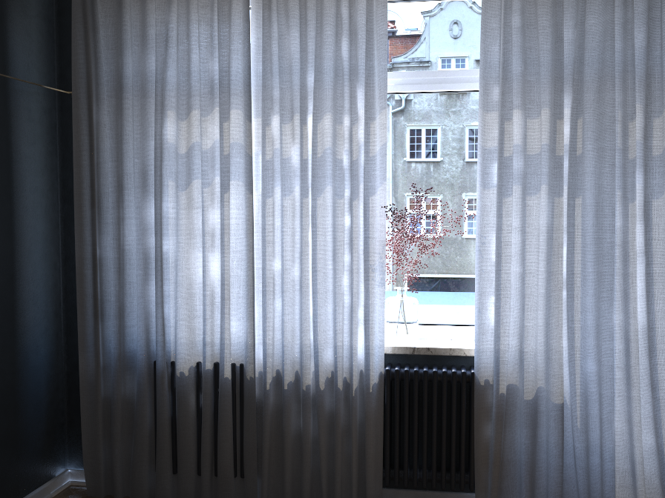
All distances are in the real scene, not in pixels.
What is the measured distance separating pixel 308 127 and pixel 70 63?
1.41m

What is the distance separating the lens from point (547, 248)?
305 centimetres

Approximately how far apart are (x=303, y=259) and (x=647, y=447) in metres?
1.83

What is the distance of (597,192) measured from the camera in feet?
9.84

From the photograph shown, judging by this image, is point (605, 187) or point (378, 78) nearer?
point (605, 187)

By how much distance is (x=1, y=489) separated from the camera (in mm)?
3127

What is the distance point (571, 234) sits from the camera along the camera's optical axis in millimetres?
2992

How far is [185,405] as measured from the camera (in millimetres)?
3353

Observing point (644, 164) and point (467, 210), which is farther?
point (467, 210)

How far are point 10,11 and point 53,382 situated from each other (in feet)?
6.22

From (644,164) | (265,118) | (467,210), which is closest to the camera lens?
(644,164)

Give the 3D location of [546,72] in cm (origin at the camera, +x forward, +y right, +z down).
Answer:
(304, 98, -81)

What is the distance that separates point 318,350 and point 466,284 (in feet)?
2.93

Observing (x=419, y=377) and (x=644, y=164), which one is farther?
(x=419, y=377)

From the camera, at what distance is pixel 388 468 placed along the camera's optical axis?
10.6ft

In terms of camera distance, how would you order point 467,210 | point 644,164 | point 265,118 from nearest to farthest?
point 644,164, point 265,118, point 467,210

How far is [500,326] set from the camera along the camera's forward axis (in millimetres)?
3056

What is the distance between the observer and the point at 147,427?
340 cm

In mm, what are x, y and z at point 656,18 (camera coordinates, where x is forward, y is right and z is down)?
(2910, 1425, -1016)

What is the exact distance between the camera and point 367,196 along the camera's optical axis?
10.3ft

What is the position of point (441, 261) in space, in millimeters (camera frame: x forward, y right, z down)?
(3521, 587, 66)

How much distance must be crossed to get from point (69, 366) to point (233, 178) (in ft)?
4.70

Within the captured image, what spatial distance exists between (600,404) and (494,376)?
1.61 feet
